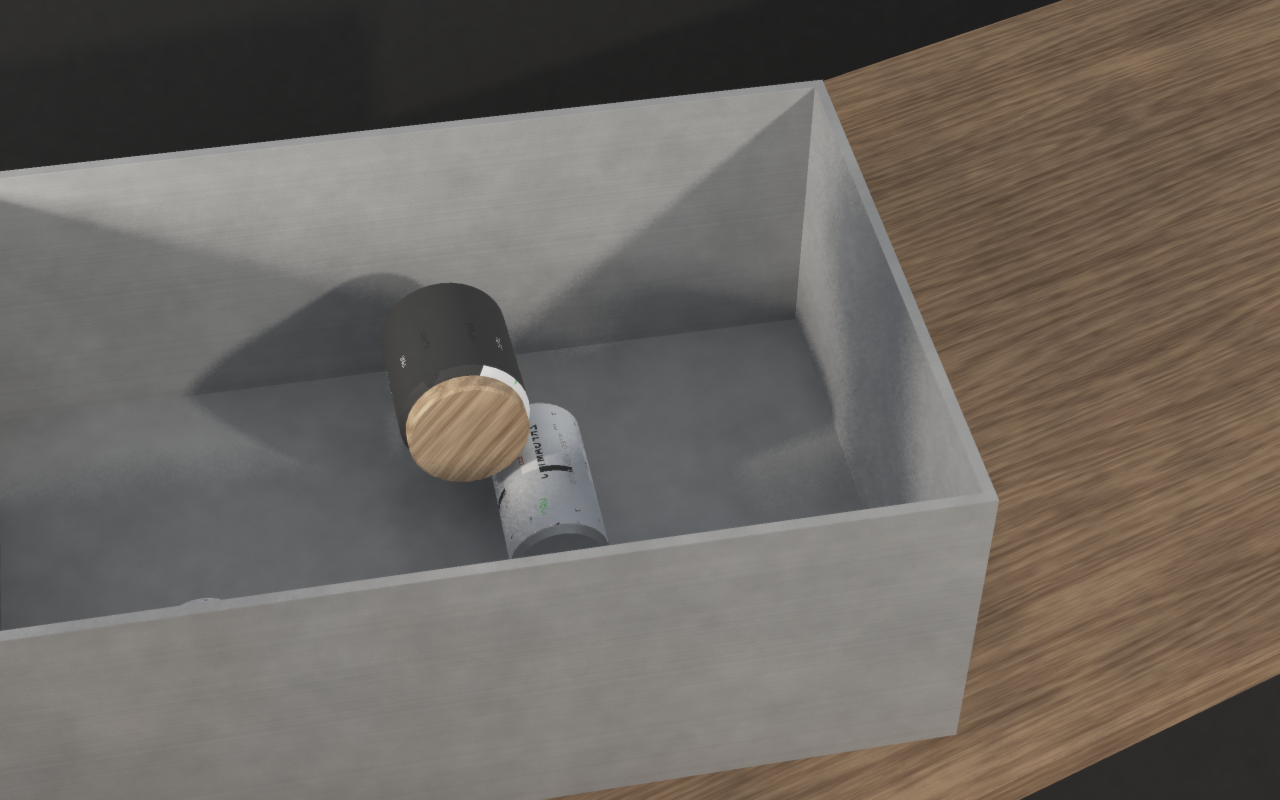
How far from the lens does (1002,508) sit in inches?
63.97

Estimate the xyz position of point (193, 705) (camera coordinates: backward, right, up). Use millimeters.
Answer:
(-1316, -252, -172)

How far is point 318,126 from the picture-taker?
7.048 feet

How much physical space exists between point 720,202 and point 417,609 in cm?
47.9

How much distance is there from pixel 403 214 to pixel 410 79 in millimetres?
587

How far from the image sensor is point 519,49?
2.211 meters

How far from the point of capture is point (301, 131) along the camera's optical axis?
2142mm

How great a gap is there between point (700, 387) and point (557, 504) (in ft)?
0.702

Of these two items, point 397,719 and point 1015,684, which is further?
point 1015,684

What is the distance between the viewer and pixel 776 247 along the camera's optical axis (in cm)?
169.9

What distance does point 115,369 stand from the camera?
1654 millimetres

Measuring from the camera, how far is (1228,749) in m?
2.553

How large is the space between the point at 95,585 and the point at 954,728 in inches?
22.62

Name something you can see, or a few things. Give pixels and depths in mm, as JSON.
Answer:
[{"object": "can", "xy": [549, 490], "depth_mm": 1536}]

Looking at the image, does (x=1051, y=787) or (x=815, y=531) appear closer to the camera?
(x=815, y=531)

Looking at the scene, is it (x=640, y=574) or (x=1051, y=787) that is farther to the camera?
(x=1051, y=787)

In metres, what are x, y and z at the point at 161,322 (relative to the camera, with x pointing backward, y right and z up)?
(-1.632, -0.335, 0.054)

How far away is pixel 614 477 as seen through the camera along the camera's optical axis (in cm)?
163.6
